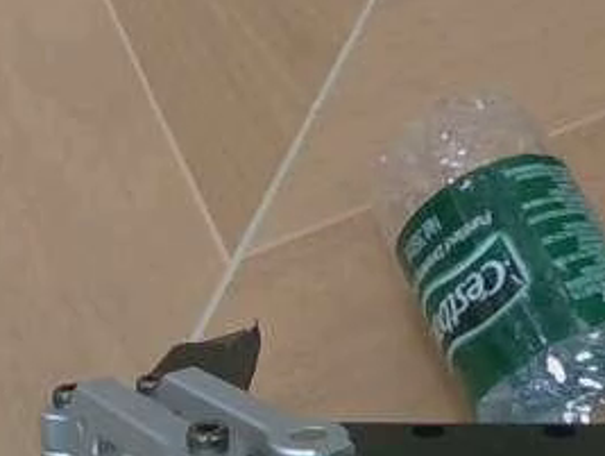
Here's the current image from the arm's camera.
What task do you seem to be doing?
I seem to be reaching toward a bottle, perhaps to pick it up.
Guess how far point (32, 207) is from the lens. Tell me briefly.
Close to 31.7 cm.
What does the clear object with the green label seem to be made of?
It seems to be made of clear plastic.
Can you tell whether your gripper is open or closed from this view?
Not clearly from this view
